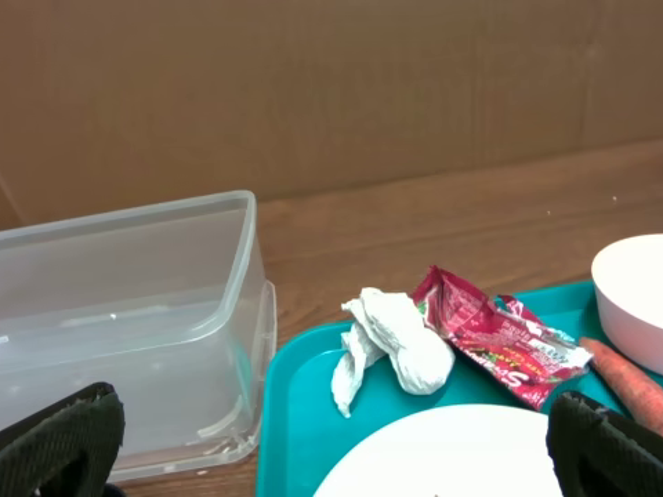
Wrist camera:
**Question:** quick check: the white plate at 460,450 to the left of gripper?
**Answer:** no

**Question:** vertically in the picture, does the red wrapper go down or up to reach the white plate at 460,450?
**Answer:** down

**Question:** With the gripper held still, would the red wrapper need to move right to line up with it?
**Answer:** no

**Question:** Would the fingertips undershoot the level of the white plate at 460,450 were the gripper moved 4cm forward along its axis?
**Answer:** yes

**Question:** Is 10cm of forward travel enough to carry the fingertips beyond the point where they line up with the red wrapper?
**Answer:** no

